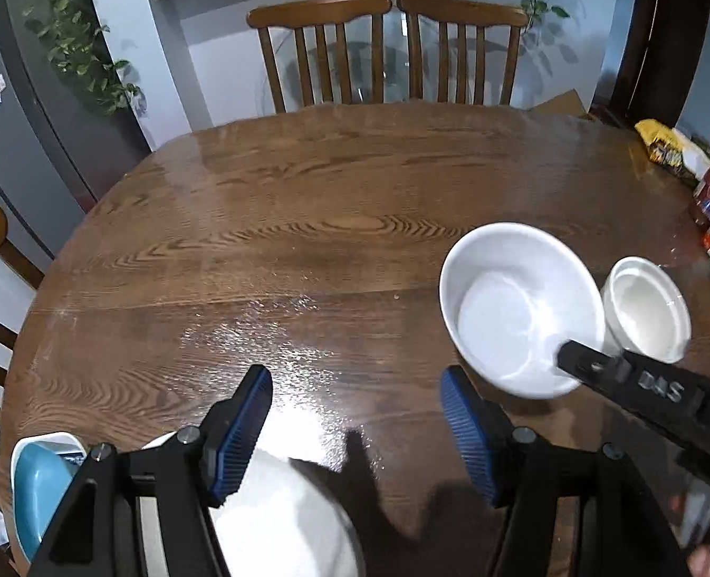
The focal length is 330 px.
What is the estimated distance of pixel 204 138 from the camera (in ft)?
1.349

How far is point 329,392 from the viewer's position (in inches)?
7.98

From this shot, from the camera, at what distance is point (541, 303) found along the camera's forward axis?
212 mm

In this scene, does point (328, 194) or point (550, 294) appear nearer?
point (550, 294)

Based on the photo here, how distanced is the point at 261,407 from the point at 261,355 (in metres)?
0.120

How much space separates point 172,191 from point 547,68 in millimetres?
1427

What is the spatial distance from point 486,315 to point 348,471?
0.460 feet

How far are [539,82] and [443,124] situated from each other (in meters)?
1.119

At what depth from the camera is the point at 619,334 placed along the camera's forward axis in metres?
0.148

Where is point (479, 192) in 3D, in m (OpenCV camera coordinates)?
(0.124, -0.096, 0.298)

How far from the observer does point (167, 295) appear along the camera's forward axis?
0.256 meters

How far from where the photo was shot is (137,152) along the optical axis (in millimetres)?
1040

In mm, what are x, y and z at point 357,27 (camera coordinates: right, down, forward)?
(5, -871, 820)

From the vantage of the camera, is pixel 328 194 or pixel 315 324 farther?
pixel 328 194

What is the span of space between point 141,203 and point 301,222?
23.7 centimetres

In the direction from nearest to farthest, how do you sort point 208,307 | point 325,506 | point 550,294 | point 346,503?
point 325,506 < point 346,503 < point 550,294 < point 208,307

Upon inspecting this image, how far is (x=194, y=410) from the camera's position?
19.8 cm

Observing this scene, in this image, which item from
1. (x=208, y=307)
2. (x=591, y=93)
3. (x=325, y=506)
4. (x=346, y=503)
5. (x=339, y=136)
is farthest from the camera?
(x=591, y=93)

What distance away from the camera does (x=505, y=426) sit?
3.23 inches

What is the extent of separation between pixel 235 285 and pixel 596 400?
0.978 ft

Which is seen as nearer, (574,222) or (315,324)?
(315,324)

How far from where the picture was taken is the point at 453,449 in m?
0.175

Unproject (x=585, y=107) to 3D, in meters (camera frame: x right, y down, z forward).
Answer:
(1.076, -0.854, 1.052)
